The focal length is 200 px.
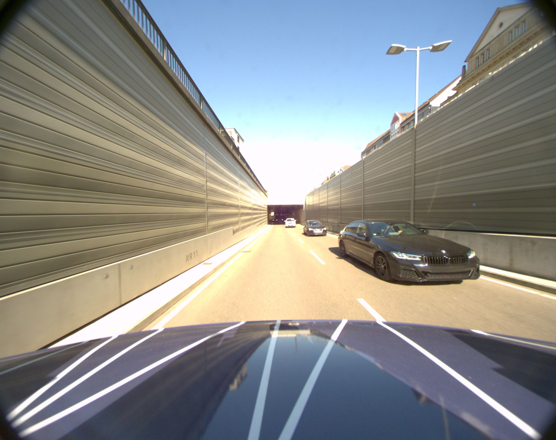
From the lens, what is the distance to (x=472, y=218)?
5695 millimetres

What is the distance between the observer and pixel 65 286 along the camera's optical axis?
2512 mm

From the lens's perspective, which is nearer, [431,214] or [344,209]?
[431,214]

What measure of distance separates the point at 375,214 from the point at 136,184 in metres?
11.4

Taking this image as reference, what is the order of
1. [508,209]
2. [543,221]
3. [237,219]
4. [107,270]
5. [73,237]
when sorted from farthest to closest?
[237,219], [508,209], [543,221], [107,270], [73,237]

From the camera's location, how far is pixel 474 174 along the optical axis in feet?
18.3

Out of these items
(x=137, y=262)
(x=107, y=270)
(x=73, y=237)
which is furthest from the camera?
(x=137, y=262)

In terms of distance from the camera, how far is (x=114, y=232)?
3.26m

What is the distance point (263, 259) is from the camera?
848 cm

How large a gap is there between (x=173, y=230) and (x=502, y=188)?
8.40 metres

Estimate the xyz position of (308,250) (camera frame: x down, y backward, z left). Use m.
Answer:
(1.52, -10.45, -1.56)

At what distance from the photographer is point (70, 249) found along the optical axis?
8.41 ft

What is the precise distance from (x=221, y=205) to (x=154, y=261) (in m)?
5.16

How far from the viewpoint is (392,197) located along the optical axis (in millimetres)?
9660

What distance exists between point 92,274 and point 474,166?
9.09m

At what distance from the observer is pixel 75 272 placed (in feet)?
8.61

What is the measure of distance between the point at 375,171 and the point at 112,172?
11875 mm

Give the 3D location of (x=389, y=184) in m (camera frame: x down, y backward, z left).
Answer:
(-1.95, -10.01, -5.64)

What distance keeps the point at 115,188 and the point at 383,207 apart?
11.1m

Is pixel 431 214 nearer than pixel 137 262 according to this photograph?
No

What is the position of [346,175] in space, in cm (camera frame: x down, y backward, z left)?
(-393, -1648, -567)

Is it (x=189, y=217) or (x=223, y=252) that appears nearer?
(x=189, y=217)

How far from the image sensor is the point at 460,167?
19.7 ft
